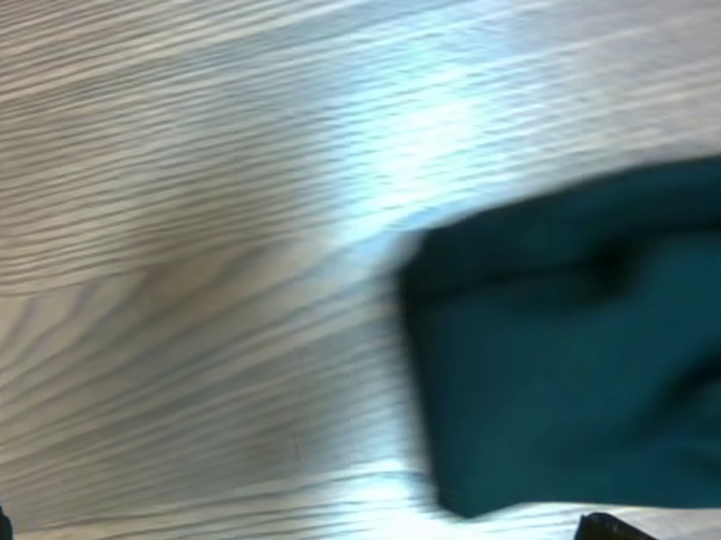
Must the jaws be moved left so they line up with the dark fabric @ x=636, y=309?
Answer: No.
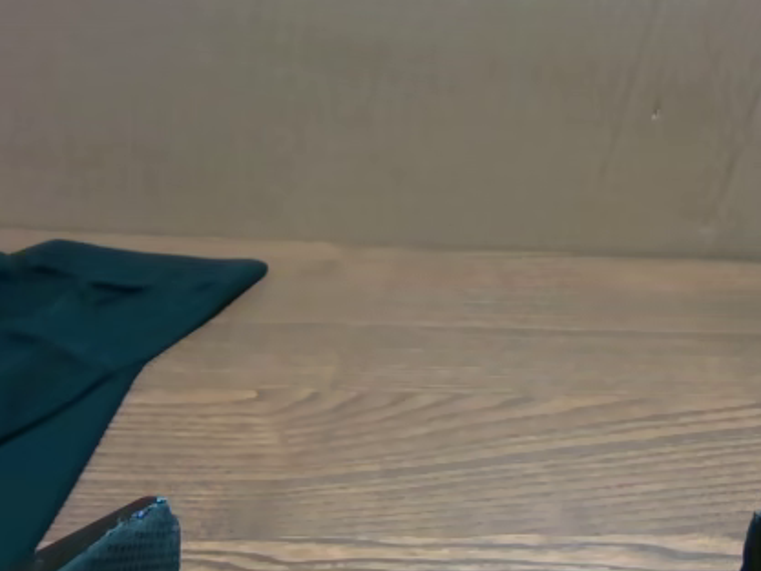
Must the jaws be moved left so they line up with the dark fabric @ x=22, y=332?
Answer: Yes.
